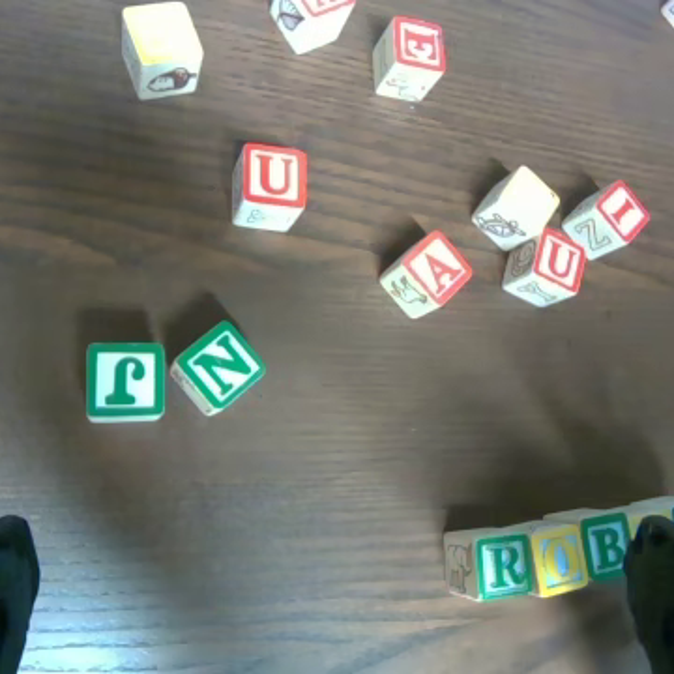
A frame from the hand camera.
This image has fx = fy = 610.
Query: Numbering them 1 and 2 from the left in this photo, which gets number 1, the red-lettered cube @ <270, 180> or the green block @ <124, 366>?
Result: The green block
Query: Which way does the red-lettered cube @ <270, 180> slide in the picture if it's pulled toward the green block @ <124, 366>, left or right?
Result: Left
